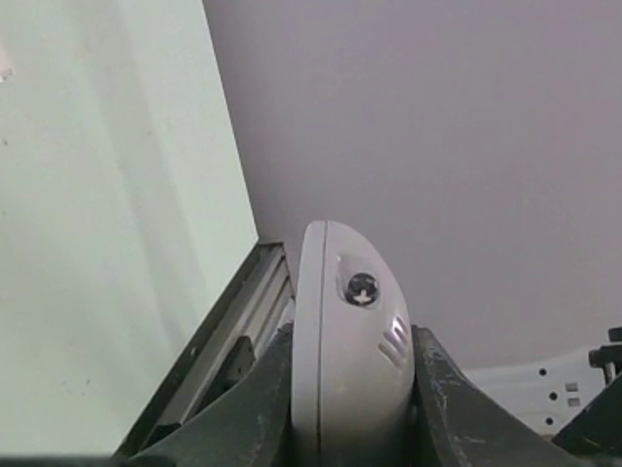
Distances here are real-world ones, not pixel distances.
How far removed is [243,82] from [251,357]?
13.19 inches

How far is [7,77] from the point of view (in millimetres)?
382

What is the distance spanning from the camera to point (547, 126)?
29.52 inches

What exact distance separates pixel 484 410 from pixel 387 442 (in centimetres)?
1.9

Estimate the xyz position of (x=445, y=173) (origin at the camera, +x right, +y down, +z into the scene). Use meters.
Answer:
(0.167, -0.074, 0.796)

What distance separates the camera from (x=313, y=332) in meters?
0.102

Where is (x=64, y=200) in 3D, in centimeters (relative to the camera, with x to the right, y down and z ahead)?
(-15.2, -2.1, 41.9)

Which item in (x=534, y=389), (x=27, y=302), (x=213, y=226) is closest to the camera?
(x=27, y=302)

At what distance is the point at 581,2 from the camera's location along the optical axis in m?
0.693

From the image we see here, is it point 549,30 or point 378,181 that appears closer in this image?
point 549,30

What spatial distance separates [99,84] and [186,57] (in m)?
0.181

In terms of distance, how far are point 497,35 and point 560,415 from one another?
45.7cm

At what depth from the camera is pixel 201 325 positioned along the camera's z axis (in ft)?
1.989

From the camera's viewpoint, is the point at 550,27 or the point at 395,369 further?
the point at 550,27

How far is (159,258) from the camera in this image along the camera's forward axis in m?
0.538

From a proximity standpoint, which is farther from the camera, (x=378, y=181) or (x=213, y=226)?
(x=378, y=181)

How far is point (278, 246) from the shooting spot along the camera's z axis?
87.0 centimetres

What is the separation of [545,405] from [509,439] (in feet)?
1.290

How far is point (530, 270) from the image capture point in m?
0.820

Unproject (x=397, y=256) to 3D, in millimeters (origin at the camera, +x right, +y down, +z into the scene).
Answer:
(113, 31, 848)

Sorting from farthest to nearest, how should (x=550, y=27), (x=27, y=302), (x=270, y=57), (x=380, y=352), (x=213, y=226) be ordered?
(x=270, y=57) > (x=550, y=27) > (x=213, y=226) > (x=27, y=302) > (x=380, y=352)

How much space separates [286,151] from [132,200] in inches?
13.56

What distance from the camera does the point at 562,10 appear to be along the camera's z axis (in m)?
0.701
